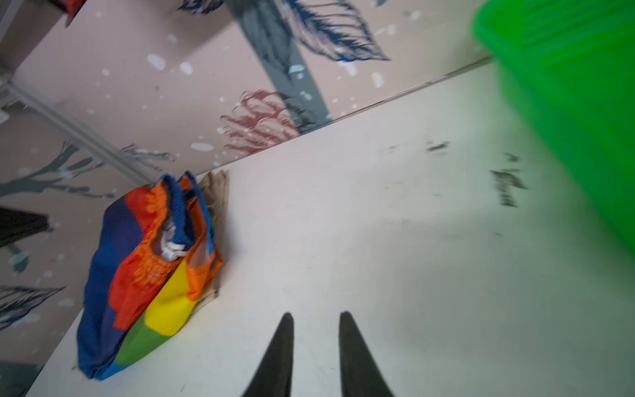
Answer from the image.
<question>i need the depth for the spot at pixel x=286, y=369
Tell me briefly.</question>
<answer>The depth of the spot at pixel x=286, y=369 is 7.3 centimetres.</answer>
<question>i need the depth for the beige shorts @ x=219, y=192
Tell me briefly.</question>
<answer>The depth of the beige shorts @ x=219, y=192 is 51.3 centimetres.</answer>
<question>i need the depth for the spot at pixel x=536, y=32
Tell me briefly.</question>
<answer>The depth of the spot at pixel x=536, y=32 is 26.9 centimetres.</answer>
